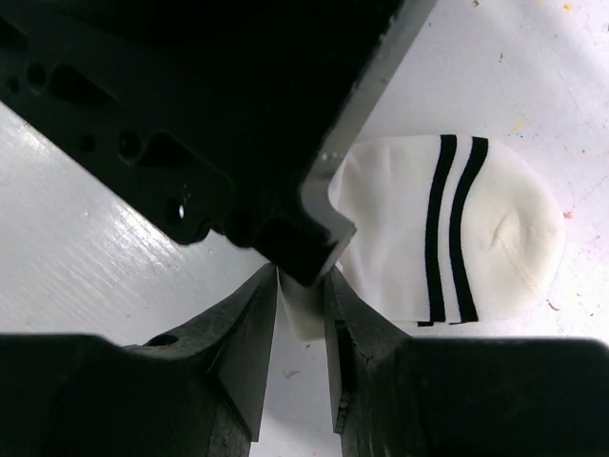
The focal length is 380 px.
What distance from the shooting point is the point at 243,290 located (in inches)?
4.41

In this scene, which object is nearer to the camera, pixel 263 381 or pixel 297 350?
pixel 263 381

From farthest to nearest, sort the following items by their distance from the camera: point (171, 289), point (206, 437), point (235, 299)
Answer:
1. point (171, 289)
2. point (235, 299)
3. point (206, 437)

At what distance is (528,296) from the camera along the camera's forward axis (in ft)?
0.537

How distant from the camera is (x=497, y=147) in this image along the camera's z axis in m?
0.159

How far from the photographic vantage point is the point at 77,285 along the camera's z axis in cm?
15.0

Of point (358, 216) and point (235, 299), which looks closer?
point (235, 299)

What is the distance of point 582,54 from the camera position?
0.167 meters

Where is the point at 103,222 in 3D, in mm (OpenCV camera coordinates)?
(-84, -2, 149)

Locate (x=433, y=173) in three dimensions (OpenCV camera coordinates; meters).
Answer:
(0.052, -0.023, 0.161)

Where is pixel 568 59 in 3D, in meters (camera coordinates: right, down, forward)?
(0.115, -0.075, 0.167)

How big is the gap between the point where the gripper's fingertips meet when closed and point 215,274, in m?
0.036

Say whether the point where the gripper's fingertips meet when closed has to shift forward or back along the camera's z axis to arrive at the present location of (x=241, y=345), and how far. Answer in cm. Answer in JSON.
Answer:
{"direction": "back", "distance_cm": 6.6}

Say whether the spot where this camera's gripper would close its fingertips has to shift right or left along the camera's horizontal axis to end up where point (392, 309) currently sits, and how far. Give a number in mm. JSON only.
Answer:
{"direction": "right", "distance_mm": 41}

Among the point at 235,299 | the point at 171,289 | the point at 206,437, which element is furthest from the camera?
the point at 171,289

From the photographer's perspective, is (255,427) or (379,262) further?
(379,262)

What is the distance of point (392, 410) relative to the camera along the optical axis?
0.132 ft

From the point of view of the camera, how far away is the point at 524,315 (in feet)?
0.566

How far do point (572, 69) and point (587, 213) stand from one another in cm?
6.6

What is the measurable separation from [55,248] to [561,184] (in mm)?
221

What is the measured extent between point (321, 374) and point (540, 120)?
0.150 meters

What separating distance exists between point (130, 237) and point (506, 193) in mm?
159

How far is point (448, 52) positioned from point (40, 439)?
179 millimetres

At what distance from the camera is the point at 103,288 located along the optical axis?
5.96 inches

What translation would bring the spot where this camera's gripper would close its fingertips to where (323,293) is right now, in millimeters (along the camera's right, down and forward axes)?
(10, 8, 0)

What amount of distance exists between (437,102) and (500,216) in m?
0.057

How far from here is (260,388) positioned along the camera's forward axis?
0.367 feet
